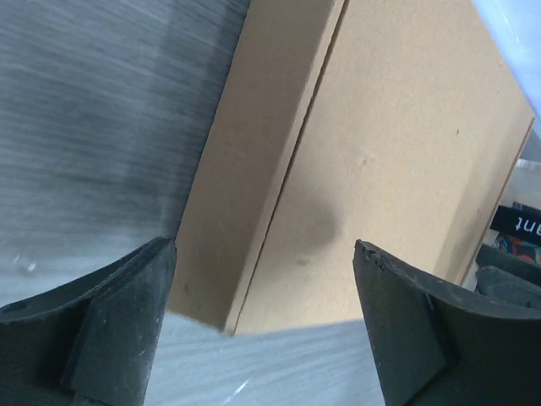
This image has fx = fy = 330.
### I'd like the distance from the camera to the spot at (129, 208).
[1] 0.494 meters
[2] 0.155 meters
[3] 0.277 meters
[2]

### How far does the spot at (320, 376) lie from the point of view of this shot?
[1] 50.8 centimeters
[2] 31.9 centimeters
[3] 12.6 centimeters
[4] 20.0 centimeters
[2]

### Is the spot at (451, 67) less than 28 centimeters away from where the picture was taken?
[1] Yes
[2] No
[1]

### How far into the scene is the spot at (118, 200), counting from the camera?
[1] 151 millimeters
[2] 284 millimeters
[1]

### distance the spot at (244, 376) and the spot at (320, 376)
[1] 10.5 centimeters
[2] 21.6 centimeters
[1]

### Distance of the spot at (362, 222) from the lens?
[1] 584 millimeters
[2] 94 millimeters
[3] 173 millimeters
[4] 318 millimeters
[3]

